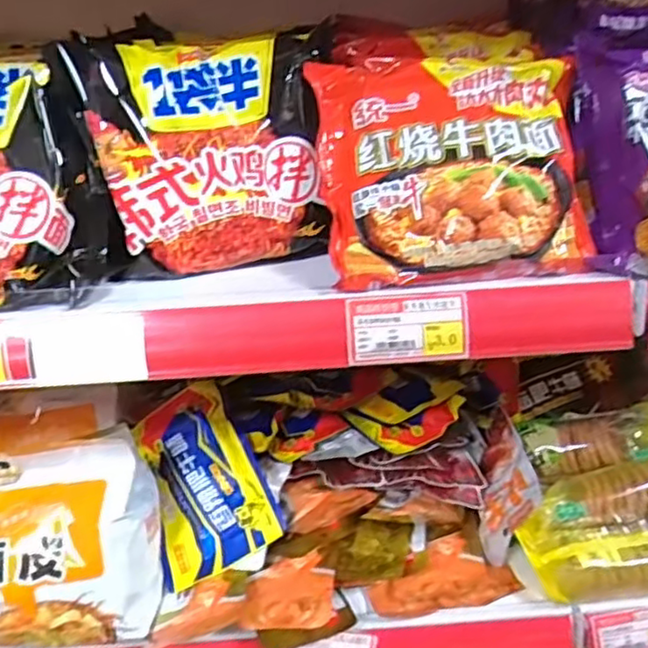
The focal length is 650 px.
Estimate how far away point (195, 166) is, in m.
0.41
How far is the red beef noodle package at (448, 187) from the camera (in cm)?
41.4
